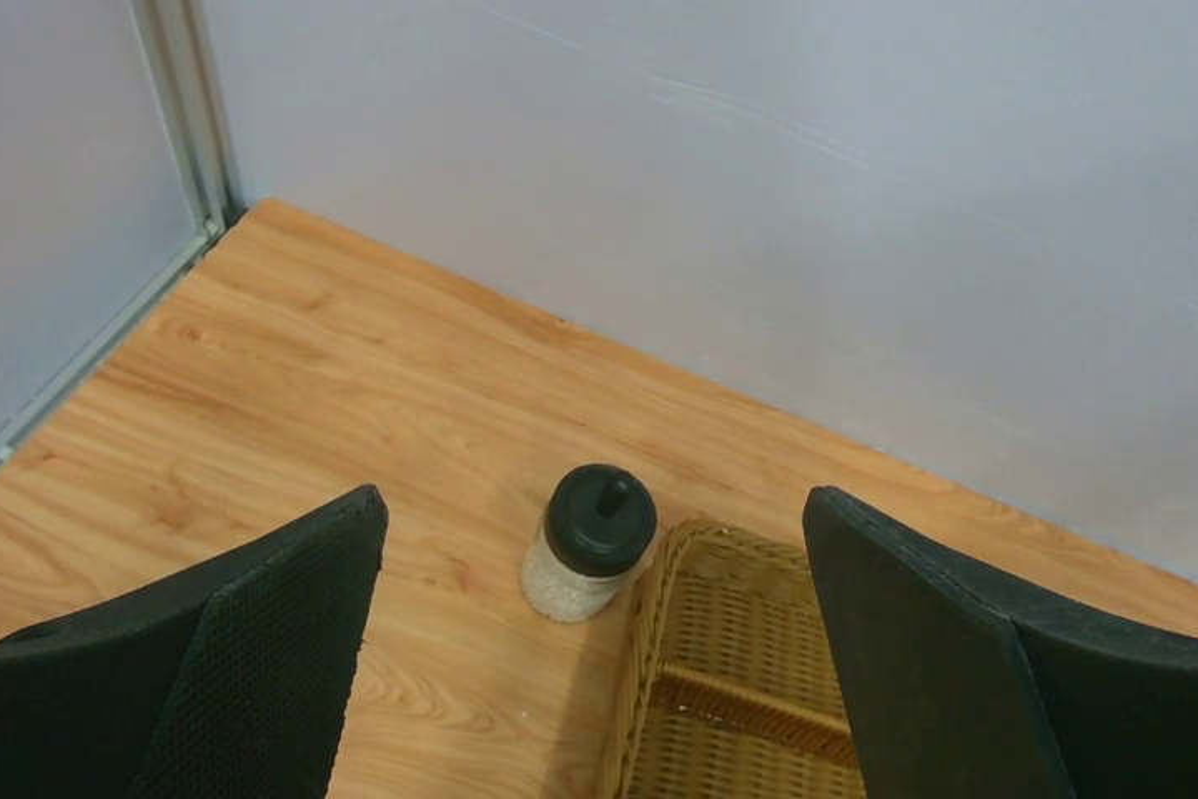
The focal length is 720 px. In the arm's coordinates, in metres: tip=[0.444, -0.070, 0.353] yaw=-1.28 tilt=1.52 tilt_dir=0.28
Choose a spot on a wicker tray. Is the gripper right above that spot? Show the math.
Wicker tray: at (727, 728)
Spot straight below the gripper: (456, 778)
Offset right in the picture ≈ 0.166 m
Offset up in the picture ≈ 0.037 m
Picture right, in the arm's axes = (cos(yaw), sin(yaw)) = (cos(-1.28), sin(-1.28)) = (0.287, -0.958)
Picture up, in the arm's axes = (-sin(yaw), cos(yaw)) = (0.958, 0.287)
Move = offset right × picture right + offset up × picture up = 0.166 × (0.287, -0.958) + 0.037 × (0.958, 0.287) = (0.083, -0.148) m
Target = tip + move = (0.444, -0.070) + (0.083, -0.148) = (0.527, -0.218) m
Length of the move = √(0.083² + (-0.148)²) = 0.170 m
Lined up (within 0.02 m)? 0.170 ≥ 0.02, so no
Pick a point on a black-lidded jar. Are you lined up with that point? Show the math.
Black-lidded jar: at (601, 515)
Spot straight below the gripper: (456, 778)
Offset right in the picture ≈ 0.054 m
Offset up in the picture ≈ 0.117 m
Picture right, in the arm's axes = (cos(yaw), sin(yaw)) = (cos(-1.28), sin(-1.28)) = (0.287, -0.958)
Picture up, in the arm's axes = (-sin(yaw), cos(yaw)) = (0.958, 0.287)
Move = offset right × picture right + offset up × picture up = 0.054 × (0.287, -0.958) + 0.117 × (0.958, 0.287) = (0.128, -0.018) m
Target = tip + move = (0.444, -0.070) + (0.128, -0.018) = (0.572, -0.088) m
Length of the move = √(0.128² + (-0.018)²) = 0.129 m
Lined up (within 0.02 m)? 0.129 ≥ 0.02, so no
